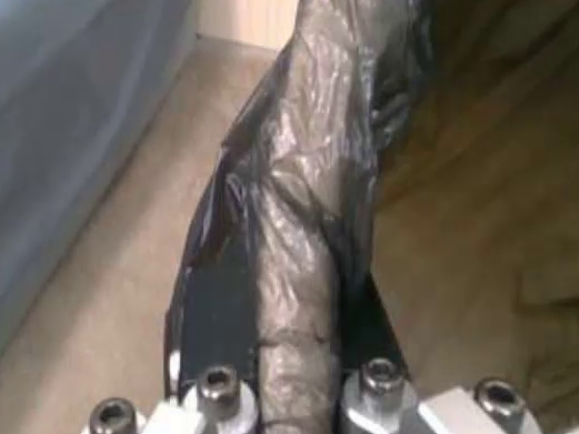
From the viewpoint of this shot, is pixel (x=82, y=175) under 40cm away?
no
Report the point-to-point distance between pixel (x=25, y=83) and pixel (x=82, y=175). Roughly is fine.
Somewhere around 14cm.
Pixel (x=15, y=271) nearer to the lens than pixel (x=82, y=254)?
yes
How far away from the viewer does pixel (x=113, y=163) sit? Roughly is fine.
It's roughly 64cm from the lens.
In this image, which is closer: pixel (x=141, y=278) or pixel (x=25, y=83)?
I'd say pixel (x=25, y=83).
Estimate the real-world distance between pixel (x=141, y=278) and pixel (x=82, y=254). Roughly is fine.
Around 9cm.
Can you estimate how far pixel (x=15, y=271) is from pixel (x=113, y=163)? Roughly is fine.
I get 19cm.
Pixel (x=183, y=205) — depth? Roughly is fine.
72cm or so.
